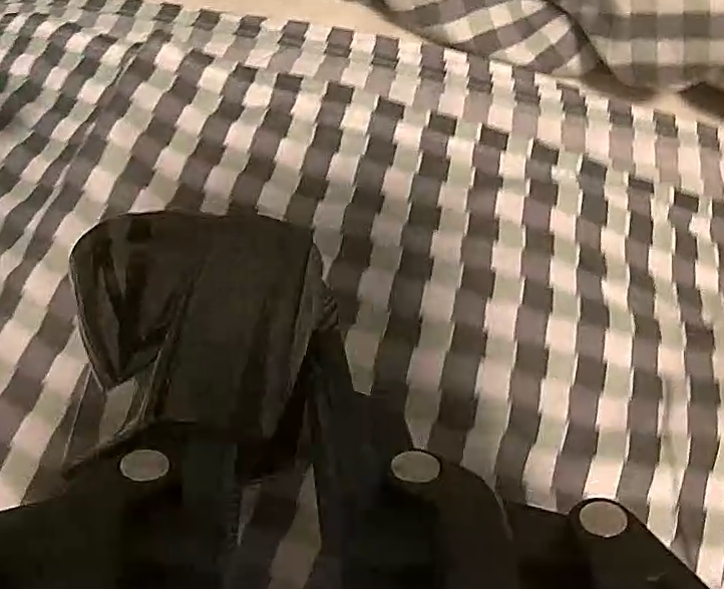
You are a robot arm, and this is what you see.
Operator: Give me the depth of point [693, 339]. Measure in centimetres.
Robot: ~17.4 cm
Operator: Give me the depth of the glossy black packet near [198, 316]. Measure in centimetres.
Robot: ~11.2 cm
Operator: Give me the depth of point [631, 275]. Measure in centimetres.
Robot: ~18.6 cm
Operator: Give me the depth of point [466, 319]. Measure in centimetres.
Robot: ~17.4 cm
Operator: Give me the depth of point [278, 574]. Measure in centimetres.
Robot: ~13.9 cm
